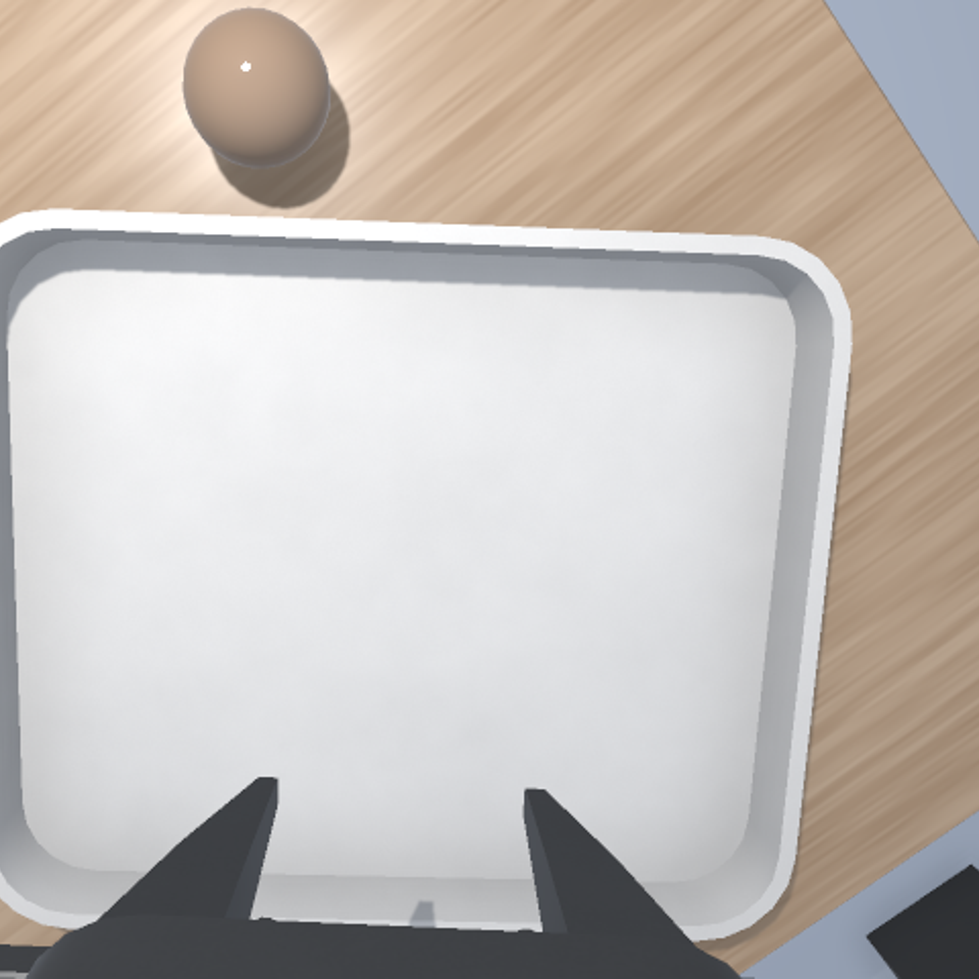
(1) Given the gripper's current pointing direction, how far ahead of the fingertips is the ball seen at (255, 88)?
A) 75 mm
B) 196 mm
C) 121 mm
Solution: C
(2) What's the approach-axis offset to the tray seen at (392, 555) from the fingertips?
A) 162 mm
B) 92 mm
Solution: A
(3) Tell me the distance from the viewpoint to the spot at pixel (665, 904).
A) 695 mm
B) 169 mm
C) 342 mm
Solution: C
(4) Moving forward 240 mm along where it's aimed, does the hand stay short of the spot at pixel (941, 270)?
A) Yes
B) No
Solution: B
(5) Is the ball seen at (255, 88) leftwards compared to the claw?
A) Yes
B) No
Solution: A
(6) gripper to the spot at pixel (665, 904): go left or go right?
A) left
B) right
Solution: B
